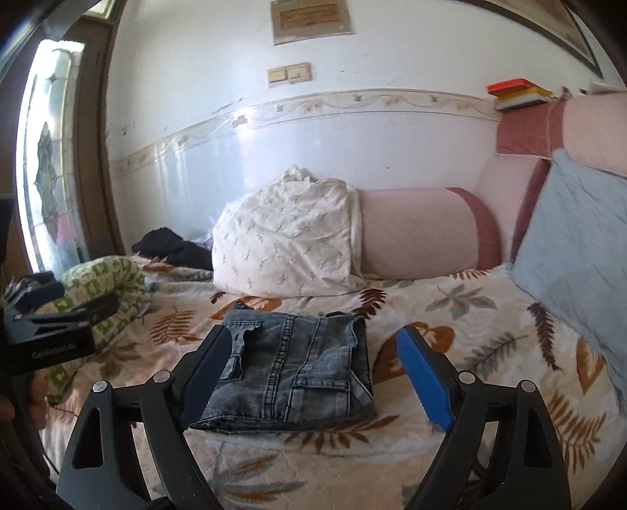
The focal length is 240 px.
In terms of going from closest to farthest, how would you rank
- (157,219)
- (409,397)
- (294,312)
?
(409,397)
(294,312)
(157,219)

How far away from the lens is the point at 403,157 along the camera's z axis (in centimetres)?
77.0

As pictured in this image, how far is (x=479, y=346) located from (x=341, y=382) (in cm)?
25.2

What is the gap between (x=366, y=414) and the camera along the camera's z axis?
23.5 cm

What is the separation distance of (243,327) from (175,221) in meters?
0.92

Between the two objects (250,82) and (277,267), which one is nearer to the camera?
(277,267)

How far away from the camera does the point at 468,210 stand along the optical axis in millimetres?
580

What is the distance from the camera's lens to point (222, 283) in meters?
0.59

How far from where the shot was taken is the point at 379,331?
40.1 cm

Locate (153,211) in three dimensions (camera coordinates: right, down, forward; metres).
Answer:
(-0.802, -0.256, 1.016)

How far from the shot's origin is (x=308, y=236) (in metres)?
0.56

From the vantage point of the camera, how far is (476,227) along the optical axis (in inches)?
21.89

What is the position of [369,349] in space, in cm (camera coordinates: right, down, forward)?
(9.3, 14.2, 36.4)

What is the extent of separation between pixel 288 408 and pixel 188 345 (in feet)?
0.88

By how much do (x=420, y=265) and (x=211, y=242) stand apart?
2.067 feet

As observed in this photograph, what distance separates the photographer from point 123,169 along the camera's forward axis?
0.96 meters

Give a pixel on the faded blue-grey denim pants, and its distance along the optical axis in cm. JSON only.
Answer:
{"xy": [291, 369], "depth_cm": 27.7}

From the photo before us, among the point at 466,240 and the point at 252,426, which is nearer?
the point at 252,426
